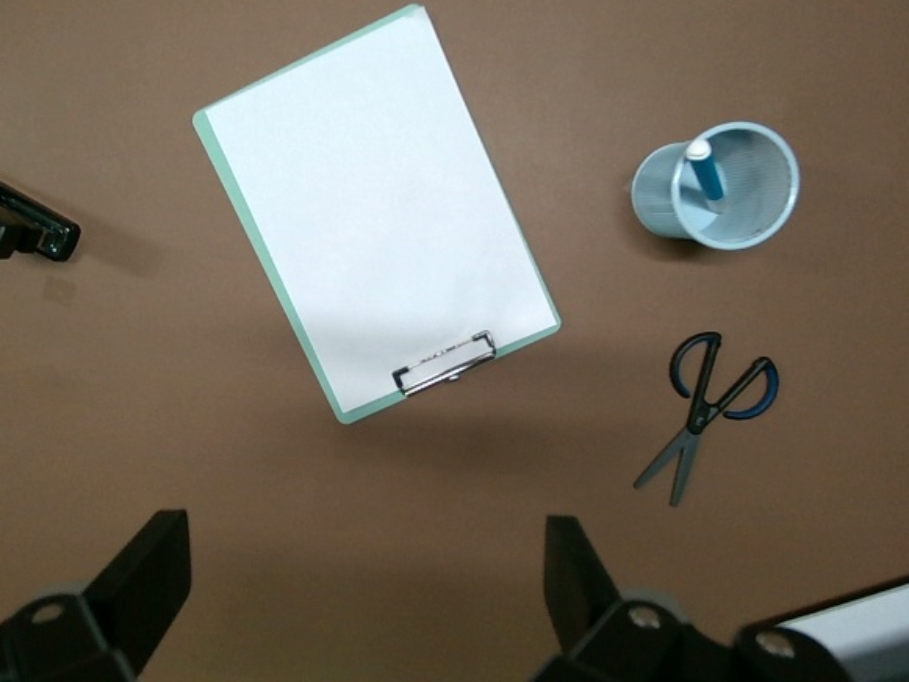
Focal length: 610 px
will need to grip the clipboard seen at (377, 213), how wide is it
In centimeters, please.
22.1 centimeters.
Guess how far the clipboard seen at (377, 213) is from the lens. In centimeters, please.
53.3 centimeters.
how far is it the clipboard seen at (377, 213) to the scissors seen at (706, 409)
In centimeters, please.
34.2 centimeters.
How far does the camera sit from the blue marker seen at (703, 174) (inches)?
17.4 inches.
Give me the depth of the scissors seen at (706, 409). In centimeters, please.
54.1 centimeters.
